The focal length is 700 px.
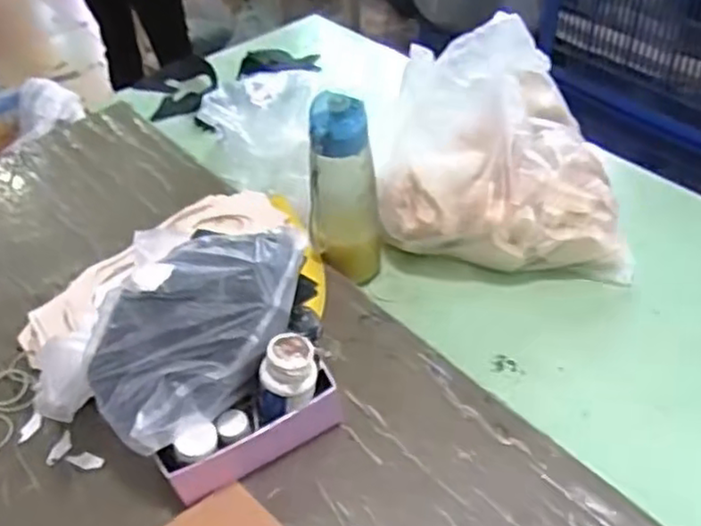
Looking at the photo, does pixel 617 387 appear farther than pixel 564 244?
No

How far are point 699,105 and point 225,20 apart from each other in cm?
175.0

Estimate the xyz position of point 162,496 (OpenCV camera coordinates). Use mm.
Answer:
(-173, 215, 645)

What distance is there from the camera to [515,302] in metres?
0.84

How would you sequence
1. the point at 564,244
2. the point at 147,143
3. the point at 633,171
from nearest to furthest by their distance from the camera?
the point at 564,244, the point at 633,171, the point at 147,143

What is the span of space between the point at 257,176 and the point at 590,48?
3.657ft

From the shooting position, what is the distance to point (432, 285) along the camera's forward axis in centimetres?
87.6

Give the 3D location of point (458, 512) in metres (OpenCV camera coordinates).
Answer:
(0.094, 0.215, 0.604)

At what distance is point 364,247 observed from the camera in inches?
32.61

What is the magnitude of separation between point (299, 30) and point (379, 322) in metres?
0.83

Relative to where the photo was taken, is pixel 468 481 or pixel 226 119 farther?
pixel 226 119

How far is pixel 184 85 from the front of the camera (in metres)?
1.25

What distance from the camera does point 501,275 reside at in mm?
860

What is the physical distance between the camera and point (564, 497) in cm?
60.4

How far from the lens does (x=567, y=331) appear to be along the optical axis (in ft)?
2.60

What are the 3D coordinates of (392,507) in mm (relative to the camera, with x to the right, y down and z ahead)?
(37, 217, 619)

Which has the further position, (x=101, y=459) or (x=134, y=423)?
(x=101, y=459)

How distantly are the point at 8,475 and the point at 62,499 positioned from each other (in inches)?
2.57

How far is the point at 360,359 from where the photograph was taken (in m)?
0.73

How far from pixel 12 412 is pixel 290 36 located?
911 mm

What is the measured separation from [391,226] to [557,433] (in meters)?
0.30

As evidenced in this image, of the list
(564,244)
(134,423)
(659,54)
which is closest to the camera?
(134,423)

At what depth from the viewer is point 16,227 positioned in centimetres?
92.0
